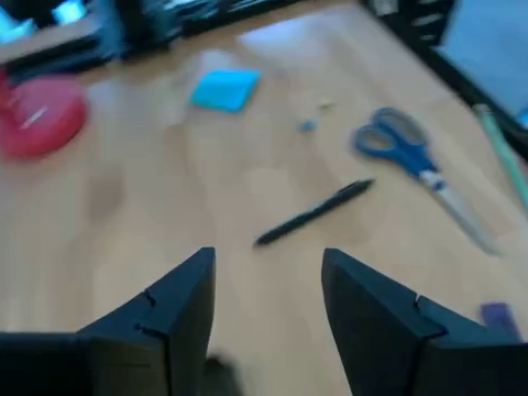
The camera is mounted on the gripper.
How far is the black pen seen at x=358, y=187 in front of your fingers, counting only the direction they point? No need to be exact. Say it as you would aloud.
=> two hundred sixty-six millimetres
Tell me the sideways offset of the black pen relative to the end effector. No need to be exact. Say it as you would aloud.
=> right one hundred eighteen millimetres
